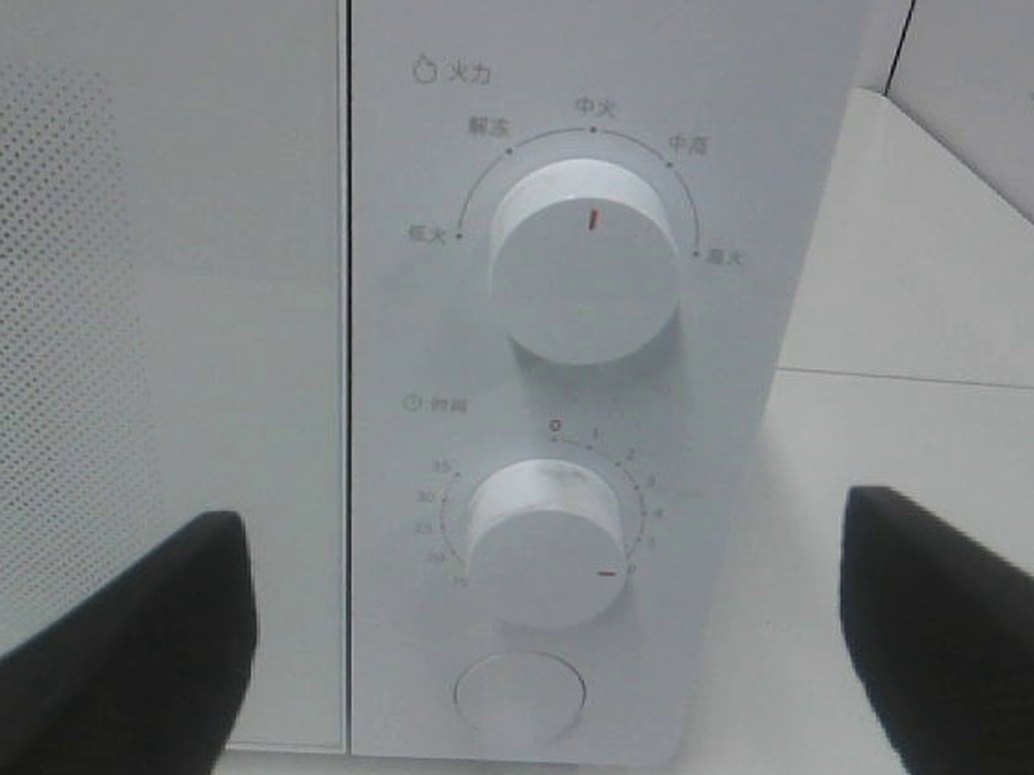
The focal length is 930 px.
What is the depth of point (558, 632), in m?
0.244
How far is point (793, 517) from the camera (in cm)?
40.2
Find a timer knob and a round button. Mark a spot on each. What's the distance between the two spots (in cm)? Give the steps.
Timer knob: at (542, 541), depth ≈ 20.6 cm
Round button: at (521, 694), depth ≈ 25.5 cm
Offset in the image plane ≈ 5.3 cm
Depth offset = 25.5 - 20.6 = 4.9 cm
Distance = sqrt(offset in the image plane^2 + depth offset^2) = sqrt(5.3^2 + 4.9^2) = 7.2 cm
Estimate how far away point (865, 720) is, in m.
0.317
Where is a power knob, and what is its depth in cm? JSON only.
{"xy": [592, 262], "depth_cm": 17.3}
